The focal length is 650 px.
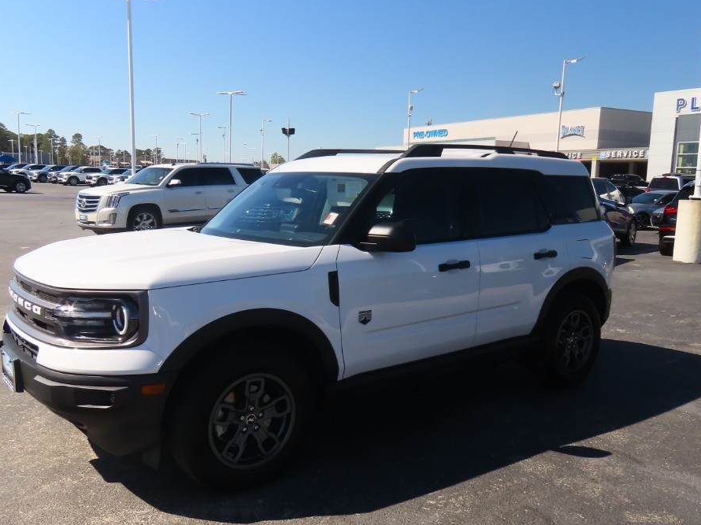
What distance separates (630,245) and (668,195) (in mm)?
5532

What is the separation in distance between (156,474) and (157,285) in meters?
1.33

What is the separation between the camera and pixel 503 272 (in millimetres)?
4741

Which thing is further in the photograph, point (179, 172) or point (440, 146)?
point (179, 172)

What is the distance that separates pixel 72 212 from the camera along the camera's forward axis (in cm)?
2433

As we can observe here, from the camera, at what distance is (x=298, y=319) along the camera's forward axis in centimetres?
363

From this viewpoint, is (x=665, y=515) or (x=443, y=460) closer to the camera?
(x=665, y=515)

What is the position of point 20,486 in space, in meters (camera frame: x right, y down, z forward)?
(-1.87, 1.27, 3.66)

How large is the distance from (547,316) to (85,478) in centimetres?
355

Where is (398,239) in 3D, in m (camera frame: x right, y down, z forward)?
(0.28, -0.13, 3.80)

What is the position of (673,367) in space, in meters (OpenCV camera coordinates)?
(3.12, 1.02, 6.21)

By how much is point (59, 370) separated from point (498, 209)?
10.5 ft

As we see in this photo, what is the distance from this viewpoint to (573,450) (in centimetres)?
418

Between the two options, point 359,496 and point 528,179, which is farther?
point 528,179

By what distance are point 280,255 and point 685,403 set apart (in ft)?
12.0

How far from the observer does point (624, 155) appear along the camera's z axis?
60361 mm

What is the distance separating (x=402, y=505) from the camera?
3.47 metres

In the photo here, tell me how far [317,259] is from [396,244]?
470 millimetres

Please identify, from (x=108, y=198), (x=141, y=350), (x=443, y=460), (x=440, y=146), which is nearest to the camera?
(x=141, y=350)

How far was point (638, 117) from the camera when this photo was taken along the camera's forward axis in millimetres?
69665

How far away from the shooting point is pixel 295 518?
11.0ft

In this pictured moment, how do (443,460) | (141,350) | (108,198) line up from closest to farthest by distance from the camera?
(141,350), (443,460), (108,198)

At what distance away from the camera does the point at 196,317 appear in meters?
3.29
